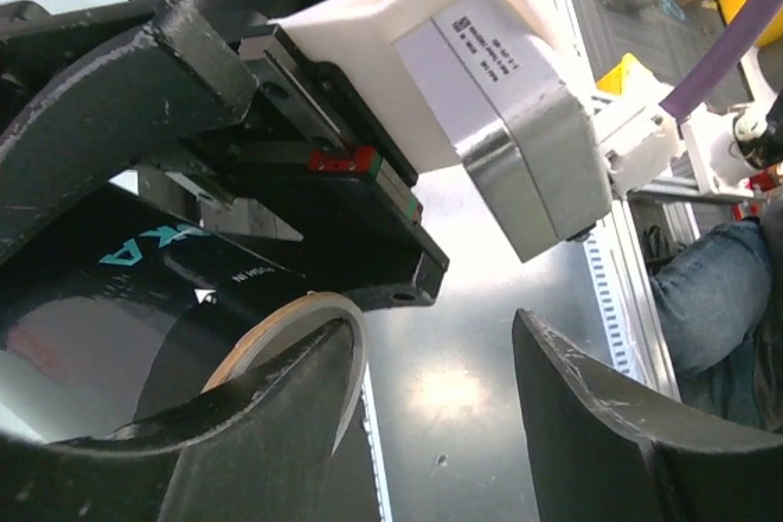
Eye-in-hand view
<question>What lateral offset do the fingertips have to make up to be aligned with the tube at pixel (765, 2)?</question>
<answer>right: 0.08 m</answer>
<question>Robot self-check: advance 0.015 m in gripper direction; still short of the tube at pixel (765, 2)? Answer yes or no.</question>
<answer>yes</answer>
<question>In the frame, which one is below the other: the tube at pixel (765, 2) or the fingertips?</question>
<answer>the fingertips</answer>
